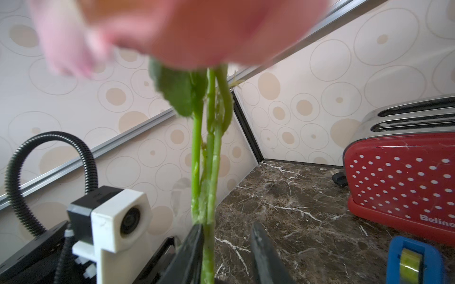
### Please say distance from gripper finger tip until the toaster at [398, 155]. (Unit: metres)
0.330 m

